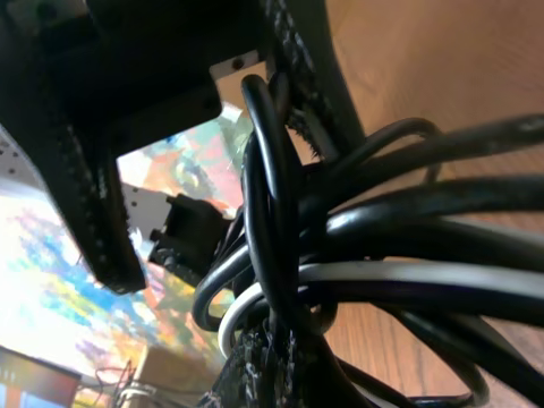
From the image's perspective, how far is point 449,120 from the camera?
298mm

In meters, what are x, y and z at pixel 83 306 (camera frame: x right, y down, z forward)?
(-0.720, 0.392, 1.395)

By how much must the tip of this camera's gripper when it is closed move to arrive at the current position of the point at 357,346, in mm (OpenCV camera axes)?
(67, 76, 191)

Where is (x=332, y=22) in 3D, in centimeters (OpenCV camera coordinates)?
(13.8, -41.3, 82.9)

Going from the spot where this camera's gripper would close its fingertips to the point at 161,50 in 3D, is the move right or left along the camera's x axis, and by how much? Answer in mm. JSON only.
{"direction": "left", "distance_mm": 37}

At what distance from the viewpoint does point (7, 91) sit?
98 millimetres

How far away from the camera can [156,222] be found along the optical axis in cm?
40.7

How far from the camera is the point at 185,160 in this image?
1059mm

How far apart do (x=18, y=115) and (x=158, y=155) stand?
989mm

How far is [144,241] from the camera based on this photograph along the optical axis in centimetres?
39.1

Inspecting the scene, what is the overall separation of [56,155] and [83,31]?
4.4 centimetres

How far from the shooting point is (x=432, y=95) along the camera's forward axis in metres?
0.338

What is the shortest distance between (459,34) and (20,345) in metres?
1.801

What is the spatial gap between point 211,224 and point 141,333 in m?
1.246

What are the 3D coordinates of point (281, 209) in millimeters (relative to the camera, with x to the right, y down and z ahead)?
(2, 1, 81)

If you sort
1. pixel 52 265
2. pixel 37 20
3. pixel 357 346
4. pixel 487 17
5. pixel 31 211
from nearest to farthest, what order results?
pixel 37 20
pixel 357 346
pixel 487 17
pixel 31 211
pixel 52 265

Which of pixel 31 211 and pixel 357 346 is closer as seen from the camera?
pixel 357 346

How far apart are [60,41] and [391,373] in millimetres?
252

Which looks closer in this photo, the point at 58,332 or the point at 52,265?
the point at 52,265

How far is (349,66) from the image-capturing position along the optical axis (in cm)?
61.7

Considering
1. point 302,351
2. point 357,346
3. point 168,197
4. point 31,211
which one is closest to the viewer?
point 302,351

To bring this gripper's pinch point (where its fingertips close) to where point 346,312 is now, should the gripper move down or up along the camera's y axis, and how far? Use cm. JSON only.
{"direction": "down", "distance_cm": 6.0}

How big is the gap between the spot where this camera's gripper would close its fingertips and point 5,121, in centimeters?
9.0

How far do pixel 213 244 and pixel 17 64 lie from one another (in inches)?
13.74

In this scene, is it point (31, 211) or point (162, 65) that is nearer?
point (162, 65)

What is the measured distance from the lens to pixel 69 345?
58.94 inches

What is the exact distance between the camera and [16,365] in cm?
135.0
